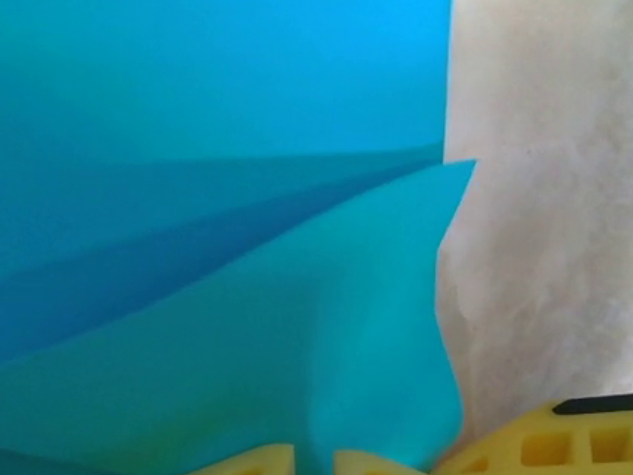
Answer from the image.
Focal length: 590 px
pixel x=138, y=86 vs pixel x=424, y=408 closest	pixel x=138, y=86
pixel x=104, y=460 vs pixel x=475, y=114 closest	pixel x=104, y=460
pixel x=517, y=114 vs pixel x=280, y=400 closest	pixel x=280, y=400
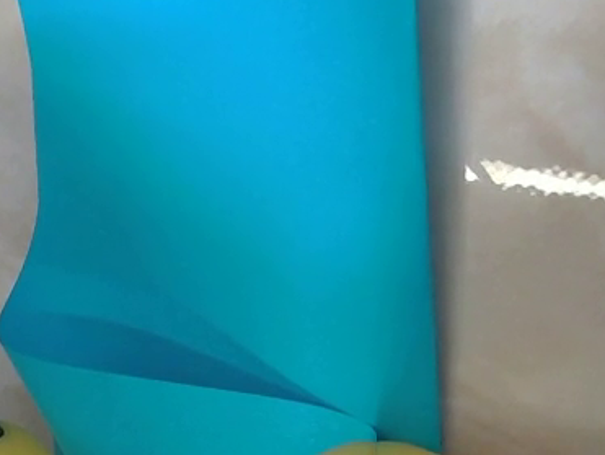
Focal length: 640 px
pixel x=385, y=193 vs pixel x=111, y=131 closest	pixel x=385, y=193
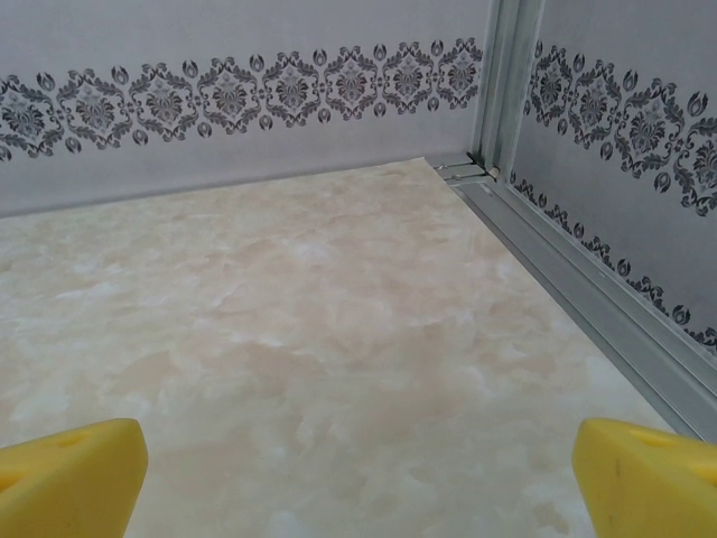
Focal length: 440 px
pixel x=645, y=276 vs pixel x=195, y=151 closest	pixel x=645, y=276
